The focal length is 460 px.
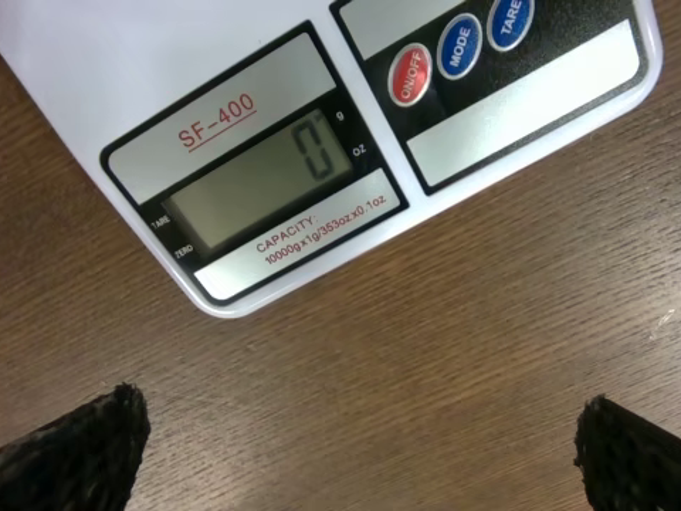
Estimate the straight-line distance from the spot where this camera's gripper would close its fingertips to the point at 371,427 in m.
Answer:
0.085

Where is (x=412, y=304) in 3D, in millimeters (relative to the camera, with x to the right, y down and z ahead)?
(25, 17, 159)

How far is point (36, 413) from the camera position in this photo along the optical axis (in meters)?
0.182

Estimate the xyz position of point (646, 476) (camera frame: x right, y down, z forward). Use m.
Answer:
(0.051, 0.037, 0.073)

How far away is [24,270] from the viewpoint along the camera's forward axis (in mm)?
165

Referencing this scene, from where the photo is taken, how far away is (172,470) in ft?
0.610

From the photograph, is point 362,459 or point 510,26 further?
point 362,459

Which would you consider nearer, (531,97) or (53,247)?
(531,97)

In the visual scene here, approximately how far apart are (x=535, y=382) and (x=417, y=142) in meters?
0.100

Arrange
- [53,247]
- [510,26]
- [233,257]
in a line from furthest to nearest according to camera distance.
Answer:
[53,247], [233,257], [510,26]

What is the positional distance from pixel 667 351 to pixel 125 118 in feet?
0.627

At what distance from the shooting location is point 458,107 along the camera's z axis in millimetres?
123

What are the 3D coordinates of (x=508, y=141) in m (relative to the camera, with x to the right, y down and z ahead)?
(0.047, -0.032, 0.126)

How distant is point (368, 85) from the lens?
12.1 cm

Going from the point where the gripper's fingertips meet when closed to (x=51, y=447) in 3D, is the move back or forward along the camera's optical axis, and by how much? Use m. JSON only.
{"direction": "back", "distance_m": 0.021}

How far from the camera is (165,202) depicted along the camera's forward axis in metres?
0.134

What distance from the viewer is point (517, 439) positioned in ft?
0.562

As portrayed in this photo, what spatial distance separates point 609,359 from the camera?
6.28 inches

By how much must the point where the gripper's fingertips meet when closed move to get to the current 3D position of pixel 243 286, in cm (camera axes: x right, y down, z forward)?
(-3.5, -2.5, 4.8)

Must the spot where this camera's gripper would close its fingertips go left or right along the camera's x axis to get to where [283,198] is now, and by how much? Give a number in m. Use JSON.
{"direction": "left", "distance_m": 0.022}

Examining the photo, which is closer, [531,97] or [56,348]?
[531,97]

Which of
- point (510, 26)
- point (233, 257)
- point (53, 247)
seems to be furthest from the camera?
point (53, 247)

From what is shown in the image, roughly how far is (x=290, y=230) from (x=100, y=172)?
54mm

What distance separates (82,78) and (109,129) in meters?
0.014

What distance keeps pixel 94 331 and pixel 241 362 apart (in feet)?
0.176

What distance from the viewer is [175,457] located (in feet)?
0.604
